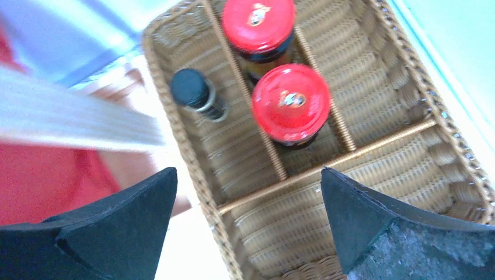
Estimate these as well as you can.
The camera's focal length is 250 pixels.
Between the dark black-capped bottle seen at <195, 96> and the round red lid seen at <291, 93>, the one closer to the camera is the round red lid.
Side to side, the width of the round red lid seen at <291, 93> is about 66 mm.
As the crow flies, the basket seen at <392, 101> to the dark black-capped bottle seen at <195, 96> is 249 mm.
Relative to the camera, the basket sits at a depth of 325 mm.
